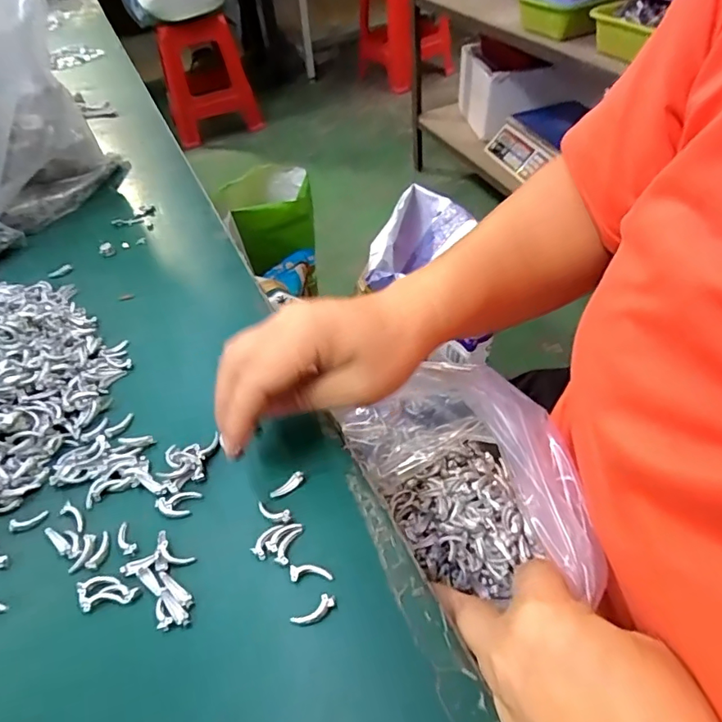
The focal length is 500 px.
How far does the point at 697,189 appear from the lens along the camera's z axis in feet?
0.617

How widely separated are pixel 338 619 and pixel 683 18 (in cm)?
29.6

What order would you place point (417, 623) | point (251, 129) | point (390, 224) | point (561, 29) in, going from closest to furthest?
1. point (417, 623)
2. point (390, 224)
3. point (561, 29)
4. point (251, 129)

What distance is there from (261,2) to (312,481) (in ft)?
7.730

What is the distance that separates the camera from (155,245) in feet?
1.523

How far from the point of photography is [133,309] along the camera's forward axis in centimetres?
40.2

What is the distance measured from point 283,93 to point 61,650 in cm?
253.2

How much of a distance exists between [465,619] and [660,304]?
0.157m

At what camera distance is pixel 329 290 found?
1.538 m

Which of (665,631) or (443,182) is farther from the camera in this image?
(443,182)

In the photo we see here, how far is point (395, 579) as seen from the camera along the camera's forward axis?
241 mm

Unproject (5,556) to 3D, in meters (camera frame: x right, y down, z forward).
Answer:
(-0.193, 0.106, 0.265)

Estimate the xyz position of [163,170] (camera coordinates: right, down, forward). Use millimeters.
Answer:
(-224, -216, 553)

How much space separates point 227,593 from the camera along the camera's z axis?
24.3 cm

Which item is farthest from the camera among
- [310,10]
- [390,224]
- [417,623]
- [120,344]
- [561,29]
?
[310,10]

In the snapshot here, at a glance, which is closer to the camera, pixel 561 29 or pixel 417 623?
pixel 417 623

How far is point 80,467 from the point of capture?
0.967ft

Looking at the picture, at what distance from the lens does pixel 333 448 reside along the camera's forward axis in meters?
0.293

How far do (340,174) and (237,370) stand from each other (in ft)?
5.791

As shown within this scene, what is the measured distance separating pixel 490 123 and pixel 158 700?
1618mm

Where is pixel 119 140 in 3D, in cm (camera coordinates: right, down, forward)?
(-31.4, -28.6, 63.1)

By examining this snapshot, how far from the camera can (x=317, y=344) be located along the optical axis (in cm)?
24.6

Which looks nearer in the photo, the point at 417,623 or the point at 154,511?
the point at 417,623
